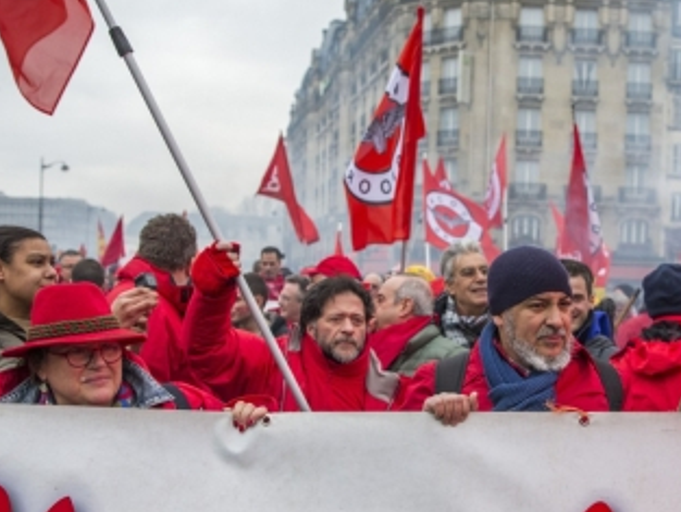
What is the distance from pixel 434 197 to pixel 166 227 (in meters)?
6.47

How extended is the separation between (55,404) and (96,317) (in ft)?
0.92

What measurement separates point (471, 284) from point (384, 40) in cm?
5024

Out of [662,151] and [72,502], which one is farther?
[662,151]

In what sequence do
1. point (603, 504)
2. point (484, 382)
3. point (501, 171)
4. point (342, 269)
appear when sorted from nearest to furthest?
point (603, 504) → point (484, 382) → point (342, 269) → point (501, 171)

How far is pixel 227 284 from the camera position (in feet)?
12.4

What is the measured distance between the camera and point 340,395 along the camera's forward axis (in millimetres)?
3800

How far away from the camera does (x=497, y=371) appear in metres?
3.20

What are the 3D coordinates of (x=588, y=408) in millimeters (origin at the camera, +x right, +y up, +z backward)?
(785, -482, -3121)

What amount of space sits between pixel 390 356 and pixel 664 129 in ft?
152

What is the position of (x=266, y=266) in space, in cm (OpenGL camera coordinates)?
(-64, -10, -900)

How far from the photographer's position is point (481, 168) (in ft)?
154

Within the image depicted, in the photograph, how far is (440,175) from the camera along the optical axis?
1265 cm

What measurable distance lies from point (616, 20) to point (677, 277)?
47523 millimetres

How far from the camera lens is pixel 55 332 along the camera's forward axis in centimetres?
299

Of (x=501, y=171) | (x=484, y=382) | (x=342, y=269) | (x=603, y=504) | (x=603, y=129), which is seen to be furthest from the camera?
(x=603, y=129)

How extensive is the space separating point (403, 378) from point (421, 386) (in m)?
0.59

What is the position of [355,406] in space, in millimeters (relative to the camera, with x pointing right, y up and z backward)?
(58, -564, -3783)

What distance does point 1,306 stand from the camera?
3.83 metres

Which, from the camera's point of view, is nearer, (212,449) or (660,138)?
(212,449)

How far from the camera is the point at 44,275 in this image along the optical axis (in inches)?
151

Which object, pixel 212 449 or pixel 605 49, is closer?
pixel 212 449

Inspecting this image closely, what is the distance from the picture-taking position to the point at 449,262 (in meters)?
5.16
